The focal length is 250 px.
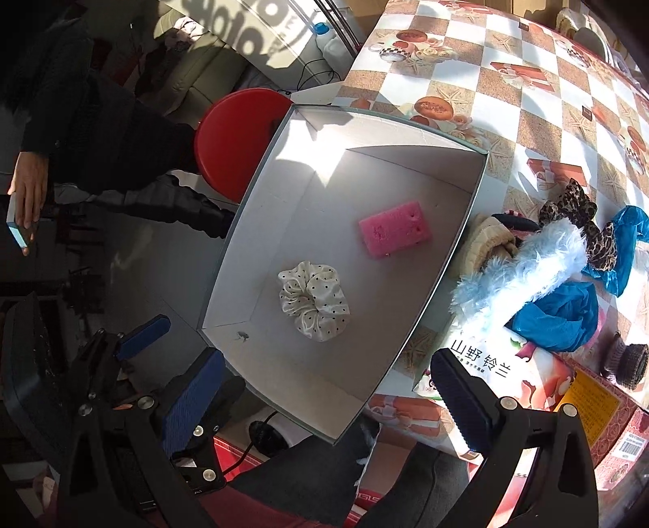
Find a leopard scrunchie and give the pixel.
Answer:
[576, 215]

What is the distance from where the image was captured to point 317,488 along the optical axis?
254mm

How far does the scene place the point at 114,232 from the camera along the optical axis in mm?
1918

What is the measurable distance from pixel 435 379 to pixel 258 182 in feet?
0.781

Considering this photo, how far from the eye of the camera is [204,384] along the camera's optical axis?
3.40 inches

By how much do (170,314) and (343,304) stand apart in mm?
1501

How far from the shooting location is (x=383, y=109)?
10.86 inches

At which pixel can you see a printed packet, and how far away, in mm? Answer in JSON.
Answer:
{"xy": [487, 366], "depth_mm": 174}

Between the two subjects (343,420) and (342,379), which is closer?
(343,420)

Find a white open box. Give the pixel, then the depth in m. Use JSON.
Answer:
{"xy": [260, 228], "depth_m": 0.282}

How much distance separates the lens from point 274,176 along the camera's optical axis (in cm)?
25.8

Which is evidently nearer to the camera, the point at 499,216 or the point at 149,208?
the point at 499,216

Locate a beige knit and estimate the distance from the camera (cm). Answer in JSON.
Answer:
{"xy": [491, 244], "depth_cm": 17.7}

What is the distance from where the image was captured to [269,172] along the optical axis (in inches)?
9.76

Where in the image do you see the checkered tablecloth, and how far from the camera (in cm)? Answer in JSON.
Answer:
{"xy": [507, 102], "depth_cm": 20.2}

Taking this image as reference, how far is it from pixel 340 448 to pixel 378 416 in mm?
157

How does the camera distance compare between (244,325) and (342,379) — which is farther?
(244,325)

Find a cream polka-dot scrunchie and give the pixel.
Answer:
(313, 301)

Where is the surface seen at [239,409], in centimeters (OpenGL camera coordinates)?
(-46.1, -69.1, -112.4)

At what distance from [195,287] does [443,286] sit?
51.53 inches

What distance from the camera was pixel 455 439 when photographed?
0.229 metres

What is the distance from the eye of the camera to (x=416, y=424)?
0.251 meters

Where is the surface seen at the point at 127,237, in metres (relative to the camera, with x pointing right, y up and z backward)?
(-1.801, 0.362, -1.713)
